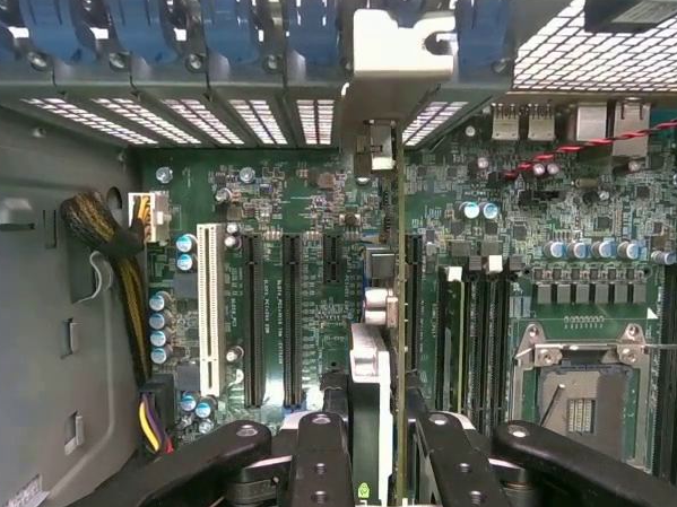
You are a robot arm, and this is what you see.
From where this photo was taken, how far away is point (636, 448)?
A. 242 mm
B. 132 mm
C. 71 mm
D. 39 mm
A. 242 mm
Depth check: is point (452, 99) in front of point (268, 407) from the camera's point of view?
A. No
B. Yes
B. Yes
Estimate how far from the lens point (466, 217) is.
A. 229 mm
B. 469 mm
A. 229 mm
